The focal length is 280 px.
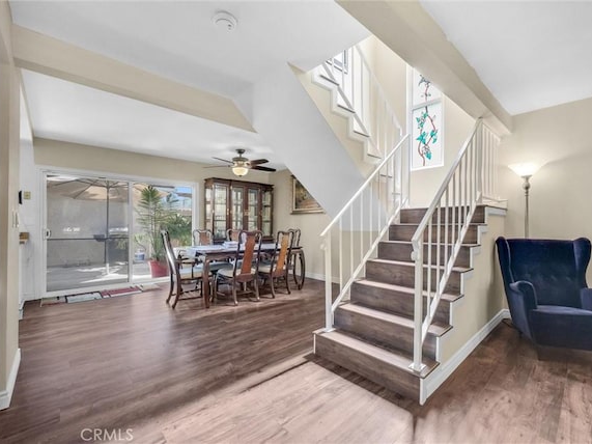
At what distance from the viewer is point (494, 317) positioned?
2929 mm

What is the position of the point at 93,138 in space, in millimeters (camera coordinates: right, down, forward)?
(-3048, -1261, 4253)

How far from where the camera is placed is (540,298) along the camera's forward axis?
266cm

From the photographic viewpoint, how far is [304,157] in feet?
10.5

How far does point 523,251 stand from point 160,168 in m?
5.64

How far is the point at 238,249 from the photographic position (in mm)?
3840

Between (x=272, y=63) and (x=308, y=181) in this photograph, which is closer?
(x=272, y=63)

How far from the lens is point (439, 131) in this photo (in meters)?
3.94

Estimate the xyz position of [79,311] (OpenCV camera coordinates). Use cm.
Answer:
(-278, 115, 362)

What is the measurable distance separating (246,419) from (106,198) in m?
4.79

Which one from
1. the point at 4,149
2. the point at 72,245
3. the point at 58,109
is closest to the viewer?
the point at 4,149

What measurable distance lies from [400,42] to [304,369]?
7.71ft

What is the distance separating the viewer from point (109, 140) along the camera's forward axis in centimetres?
436

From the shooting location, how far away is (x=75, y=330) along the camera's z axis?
2989mm

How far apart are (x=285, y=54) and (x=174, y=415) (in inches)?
103

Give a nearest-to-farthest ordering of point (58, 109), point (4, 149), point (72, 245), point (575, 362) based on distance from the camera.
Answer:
point (4, 149)
point (575, 362)
point (58, 109)
point (72, 245)

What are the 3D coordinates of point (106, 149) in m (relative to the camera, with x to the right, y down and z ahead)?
(-3.22, -1.23, 4.79)

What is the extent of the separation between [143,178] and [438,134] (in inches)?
196

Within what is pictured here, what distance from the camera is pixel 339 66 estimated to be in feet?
10.4

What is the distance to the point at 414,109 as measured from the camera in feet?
13.8

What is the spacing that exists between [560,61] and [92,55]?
12.0ft

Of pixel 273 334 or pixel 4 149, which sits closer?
pixel 4 149

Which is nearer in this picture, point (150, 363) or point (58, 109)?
point (150, 363)
